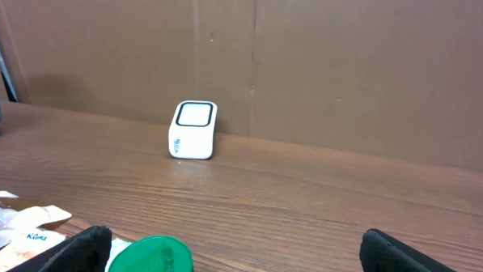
Query: If I'm looking through this camera, how far away is the jar lid located at <153, 266>?
Result: Estimated at 8.1 inches.
Query: Is the jar lid located at <153, 266> on the left or right of the gripper as seen in the photo?
Result: The jar lid located at <153, 266>? left.
Query: In the end effector frame, what up/down move lines me up with the jar lid located at <153, 266>?
Result: 4.0 inches down.
